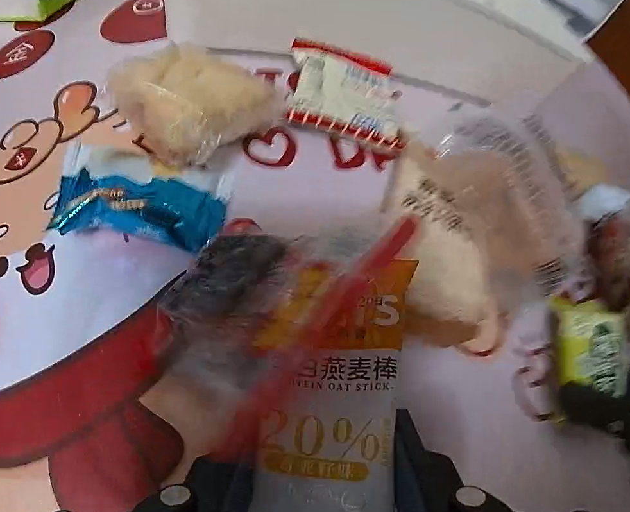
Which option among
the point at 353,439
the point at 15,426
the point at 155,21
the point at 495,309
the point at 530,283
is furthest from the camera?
the point at 155,21

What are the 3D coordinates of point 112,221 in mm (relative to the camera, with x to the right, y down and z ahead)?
(-80, -17, 143)

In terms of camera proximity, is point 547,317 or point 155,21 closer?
point 547,317

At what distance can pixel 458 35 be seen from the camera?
0.736ft

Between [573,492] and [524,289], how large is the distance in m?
0.121

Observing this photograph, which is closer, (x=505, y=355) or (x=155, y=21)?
(x=505, y=355)

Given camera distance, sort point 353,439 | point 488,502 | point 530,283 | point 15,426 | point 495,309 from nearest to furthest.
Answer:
1. point 488,502
2. point 353,439
3. point 15,426
4. point 530,283
5. point 495,309

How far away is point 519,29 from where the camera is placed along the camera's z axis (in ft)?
0.694

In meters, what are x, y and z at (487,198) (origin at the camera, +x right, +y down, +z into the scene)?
(0.081, -0.030, 0.175)

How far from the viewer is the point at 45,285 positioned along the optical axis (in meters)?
0.141

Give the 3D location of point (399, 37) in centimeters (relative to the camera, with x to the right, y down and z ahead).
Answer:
(5.4, -14.8, 23.0)

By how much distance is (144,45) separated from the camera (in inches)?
8.92

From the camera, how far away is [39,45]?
0.212 metres

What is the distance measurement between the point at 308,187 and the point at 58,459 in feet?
0.547

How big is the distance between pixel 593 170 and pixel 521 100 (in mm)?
81

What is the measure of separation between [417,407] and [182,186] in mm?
138

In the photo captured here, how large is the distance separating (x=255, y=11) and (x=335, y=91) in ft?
0.242

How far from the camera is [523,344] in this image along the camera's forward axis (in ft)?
0.619

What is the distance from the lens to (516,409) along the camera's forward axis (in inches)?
6.67

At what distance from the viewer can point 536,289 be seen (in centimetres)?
17.3

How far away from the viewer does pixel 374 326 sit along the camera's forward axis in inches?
4.13

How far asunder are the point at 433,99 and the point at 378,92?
63 mm

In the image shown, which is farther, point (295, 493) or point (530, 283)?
point (530, 283)
